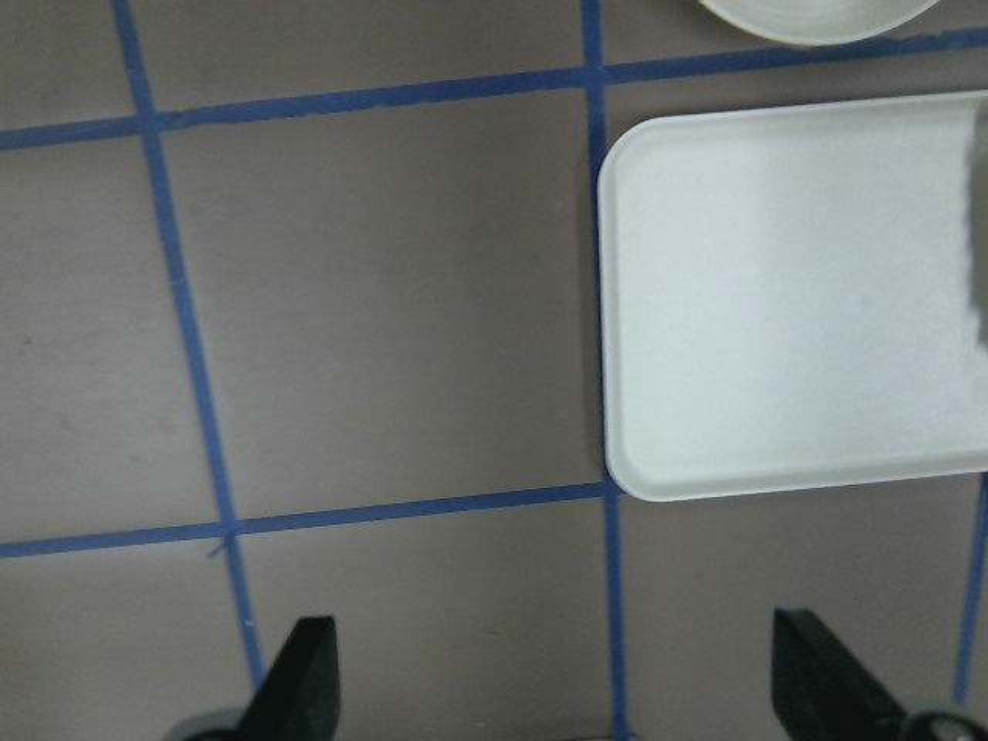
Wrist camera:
left or right from the gripper to the white tray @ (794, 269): right
forward reach from the fingertips to the white tray (millimetres): 265
TCP vertical move in camera frame for the white tray: up
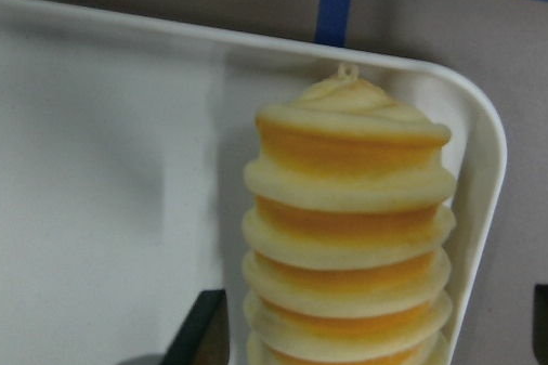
left or right from the gripper to the white tray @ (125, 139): left
forward reach from the fingertips to the white tray (millimetres): 13
TCP vertical move in camera frame for the white tray: up
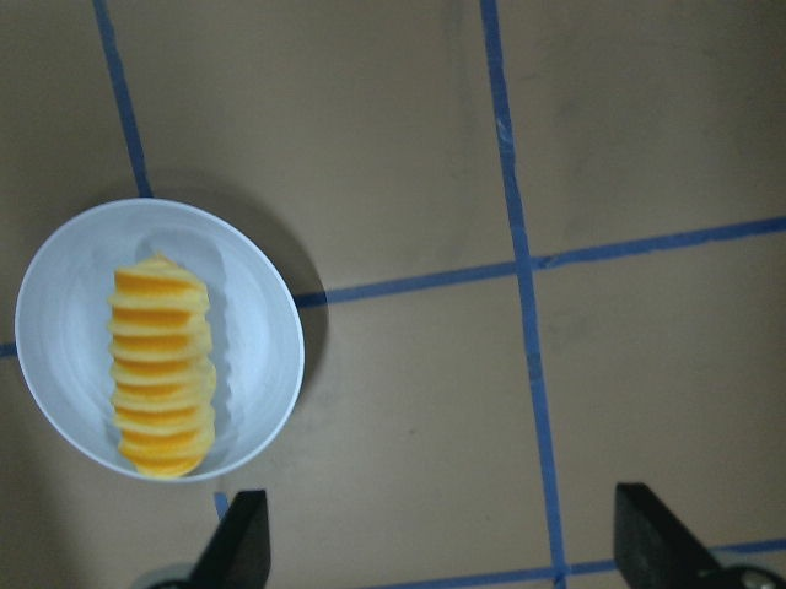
left or right from the gripper to the plate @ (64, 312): left
forward reach from the fingertips to the plate (millimetres): 244
TCP vertical move in camera frame for the plate: up
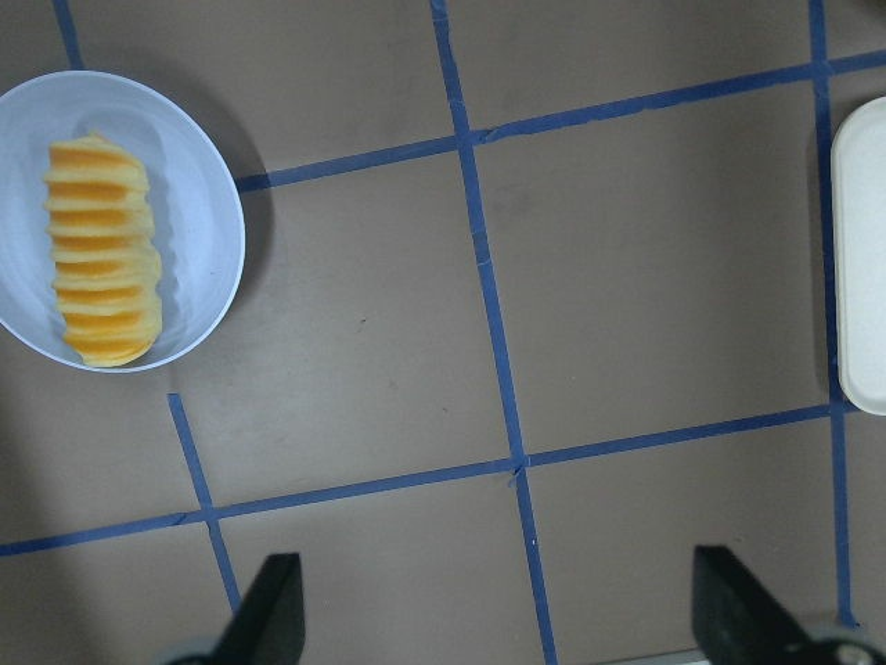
left or right from the gripper to the plate @ (65, 104): left
forward reach from the fingertips to the bread (millimetres): 264
TCP vertical move in camera frame for the bread: up
